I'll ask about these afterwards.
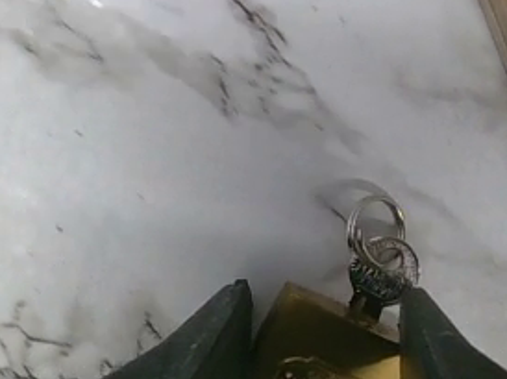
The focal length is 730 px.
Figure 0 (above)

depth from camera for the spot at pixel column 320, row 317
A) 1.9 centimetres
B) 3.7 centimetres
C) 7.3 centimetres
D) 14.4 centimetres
D) 14.4 centimetres
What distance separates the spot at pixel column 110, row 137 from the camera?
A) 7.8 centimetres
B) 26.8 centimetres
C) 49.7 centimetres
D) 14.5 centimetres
D) 14.5 centimetres
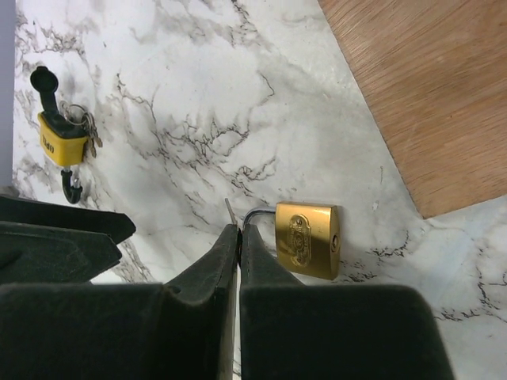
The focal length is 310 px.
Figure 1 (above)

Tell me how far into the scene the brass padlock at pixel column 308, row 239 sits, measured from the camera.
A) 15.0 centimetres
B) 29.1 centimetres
A) 15.0 centimetres
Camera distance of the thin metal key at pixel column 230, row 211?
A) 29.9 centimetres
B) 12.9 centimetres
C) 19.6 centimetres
C) 19.6 centimetres
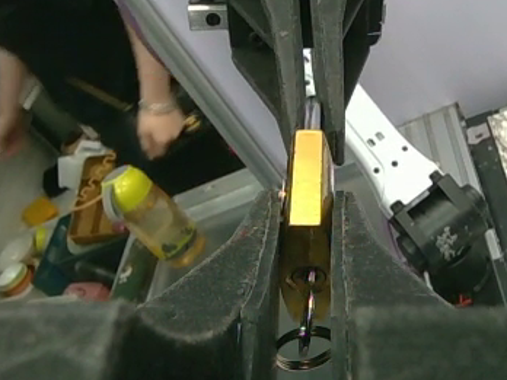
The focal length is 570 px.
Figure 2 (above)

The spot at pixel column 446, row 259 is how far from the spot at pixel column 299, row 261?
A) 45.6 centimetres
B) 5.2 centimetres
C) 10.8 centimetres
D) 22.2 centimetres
A) 45.6 centimetres
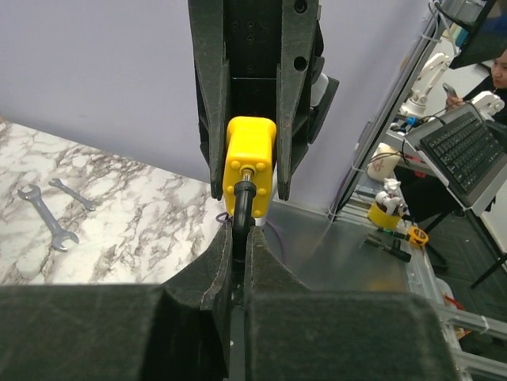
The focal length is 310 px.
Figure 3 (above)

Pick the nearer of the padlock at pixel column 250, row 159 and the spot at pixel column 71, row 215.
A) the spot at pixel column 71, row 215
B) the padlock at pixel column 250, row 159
B) the padlock at pixel column 250, row 159
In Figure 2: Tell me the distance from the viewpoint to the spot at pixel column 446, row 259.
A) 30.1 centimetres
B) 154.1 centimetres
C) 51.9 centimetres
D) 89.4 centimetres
C) 51.9 centimetres
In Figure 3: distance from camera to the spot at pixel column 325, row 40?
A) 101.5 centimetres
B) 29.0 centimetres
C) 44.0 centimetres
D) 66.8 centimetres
D) 66.8 centimetres
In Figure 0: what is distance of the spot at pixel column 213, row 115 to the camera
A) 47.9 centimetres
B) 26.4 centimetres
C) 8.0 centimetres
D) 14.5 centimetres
D) 14.5 centimetres
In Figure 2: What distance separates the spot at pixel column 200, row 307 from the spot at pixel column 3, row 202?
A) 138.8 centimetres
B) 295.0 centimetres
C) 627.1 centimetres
B) 295.0 centimetres
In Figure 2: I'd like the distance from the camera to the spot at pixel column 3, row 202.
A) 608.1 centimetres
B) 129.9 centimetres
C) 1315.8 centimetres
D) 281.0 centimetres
D) 281.0 centimetres
